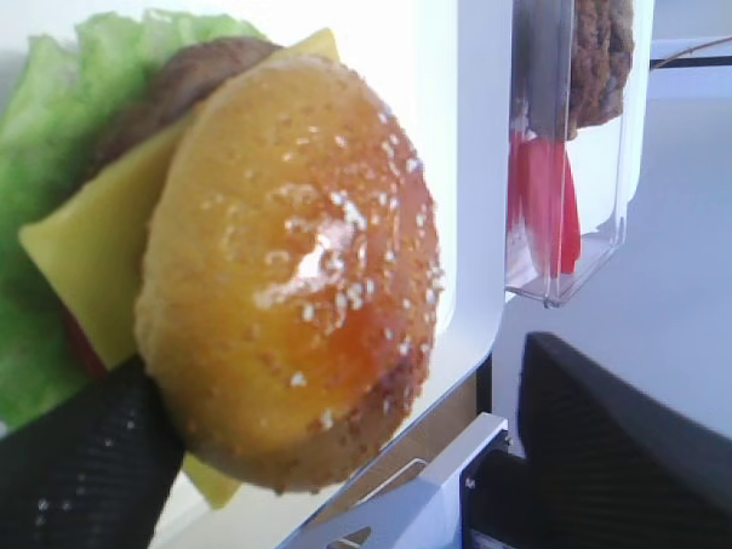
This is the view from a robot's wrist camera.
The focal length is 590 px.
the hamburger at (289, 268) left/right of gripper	left
